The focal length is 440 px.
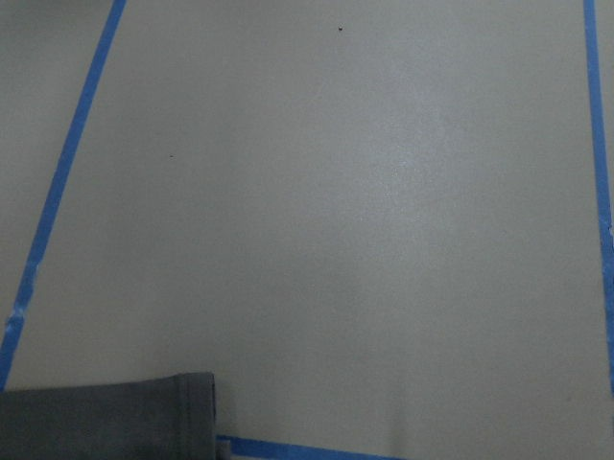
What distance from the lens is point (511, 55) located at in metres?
0.374

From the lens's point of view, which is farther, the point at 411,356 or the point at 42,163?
the point at 42,163

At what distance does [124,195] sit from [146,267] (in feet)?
0.186

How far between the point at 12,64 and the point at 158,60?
0.113 meters

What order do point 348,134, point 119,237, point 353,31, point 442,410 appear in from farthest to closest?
point 353,31 → point 348,134 → point 119,237 → point 442,410

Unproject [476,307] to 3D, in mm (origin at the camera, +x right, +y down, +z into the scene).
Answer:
(116, 54, 306)

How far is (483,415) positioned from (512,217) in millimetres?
142

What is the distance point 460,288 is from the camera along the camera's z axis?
1.016 feet

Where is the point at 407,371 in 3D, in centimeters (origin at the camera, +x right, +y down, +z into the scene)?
(6.5, 9.4, 29.0)

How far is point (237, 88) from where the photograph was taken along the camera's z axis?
13.80 inches

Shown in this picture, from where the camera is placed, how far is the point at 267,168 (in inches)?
13.00

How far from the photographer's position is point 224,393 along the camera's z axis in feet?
0.919

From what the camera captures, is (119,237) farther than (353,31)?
No

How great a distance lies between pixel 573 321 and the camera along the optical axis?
1.005ft

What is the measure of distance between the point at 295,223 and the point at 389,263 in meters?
0.072

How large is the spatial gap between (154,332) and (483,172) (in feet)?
0.863

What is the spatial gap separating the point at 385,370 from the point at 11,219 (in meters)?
0.275

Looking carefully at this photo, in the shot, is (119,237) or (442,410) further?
(119,237)

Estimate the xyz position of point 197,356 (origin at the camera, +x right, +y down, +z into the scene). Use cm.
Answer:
(-7.2, 8.2, 28.6)

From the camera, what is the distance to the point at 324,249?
0.313 m

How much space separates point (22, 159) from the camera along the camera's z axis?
32.3 cm

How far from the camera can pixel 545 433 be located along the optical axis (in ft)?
0.927

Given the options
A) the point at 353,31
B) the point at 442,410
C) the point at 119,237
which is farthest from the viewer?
the point at 353,31
